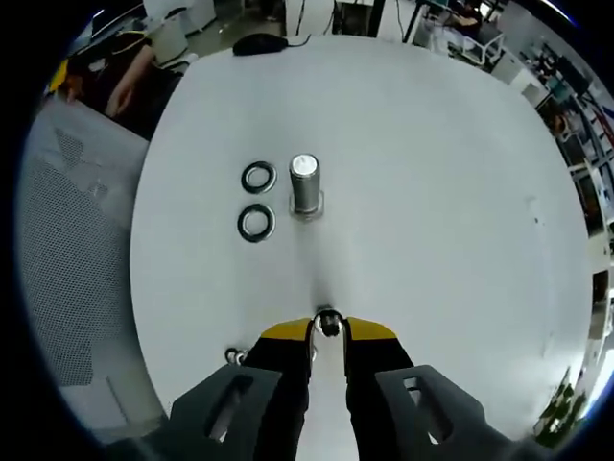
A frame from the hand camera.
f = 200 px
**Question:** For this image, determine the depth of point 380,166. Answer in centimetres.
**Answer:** Around 19.7 cm

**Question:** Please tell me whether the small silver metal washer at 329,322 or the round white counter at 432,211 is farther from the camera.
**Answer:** The round white counter

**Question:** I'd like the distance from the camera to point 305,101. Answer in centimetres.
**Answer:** Around 22.2 cm

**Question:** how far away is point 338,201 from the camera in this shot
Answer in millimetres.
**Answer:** Around 185 mm

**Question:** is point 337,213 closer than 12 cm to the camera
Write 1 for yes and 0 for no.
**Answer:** 0

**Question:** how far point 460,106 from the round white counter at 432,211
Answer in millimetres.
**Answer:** Around 254 mm

